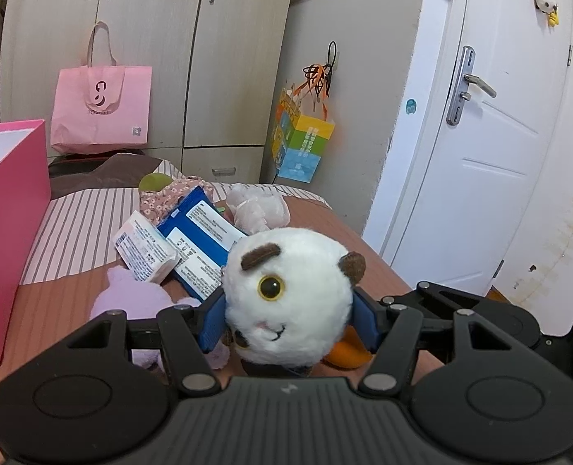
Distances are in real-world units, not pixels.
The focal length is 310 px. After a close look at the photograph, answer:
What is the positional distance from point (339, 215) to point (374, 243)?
0.406ft

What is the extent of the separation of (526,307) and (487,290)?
23.7 centimetres

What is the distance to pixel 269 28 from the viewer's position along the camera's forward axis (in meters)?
0.945

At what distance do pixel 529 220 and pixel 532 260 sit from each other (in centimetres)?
18.6

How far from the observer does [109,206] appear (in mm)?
342

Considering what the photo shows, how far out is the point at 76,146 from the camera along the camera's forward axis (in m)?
0.713

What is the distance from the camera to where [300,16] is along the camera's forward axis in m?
0.948

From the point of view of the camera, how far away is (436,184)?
0.760 m

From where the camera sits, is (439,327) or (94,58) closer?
(439,327)

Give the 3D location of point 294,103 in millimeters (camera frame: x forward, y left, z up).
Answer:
(797, -21, 353)

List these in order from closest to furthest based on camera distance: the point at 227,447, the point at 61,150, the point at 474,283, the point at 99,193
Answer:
the point at 227,447 < the point at 99,193 < the point at 61,150 < the point at 474,283

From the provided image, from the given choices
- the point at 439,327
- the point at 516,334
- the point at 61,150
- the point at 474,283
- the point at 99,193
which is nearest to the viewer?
the point at 439,327

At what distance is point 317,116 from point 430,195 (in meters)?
0.380

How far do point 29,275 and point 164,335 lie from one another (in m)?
0.240

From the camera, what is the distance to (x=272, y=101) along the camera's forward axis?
3.737ft

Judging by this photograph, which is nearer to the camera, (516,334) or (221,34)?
(516,334)

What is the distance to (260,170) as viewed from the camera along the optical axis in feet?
4.253

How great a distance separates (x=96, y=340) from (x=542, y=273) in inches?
61.07

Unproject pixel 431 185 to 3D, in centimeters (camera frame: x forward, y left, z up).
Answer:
(75.3, -38.6, 12.4)

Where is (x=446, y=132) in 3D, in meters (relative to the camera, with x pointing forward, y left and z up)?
(0.677, -0.405, 0.252)

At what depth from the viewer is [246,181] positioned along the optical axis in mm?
1263

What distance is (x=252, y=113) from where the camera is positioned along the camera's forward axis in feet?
3.636

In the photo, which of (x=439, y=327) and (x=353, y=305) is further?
(x=353, y=305)
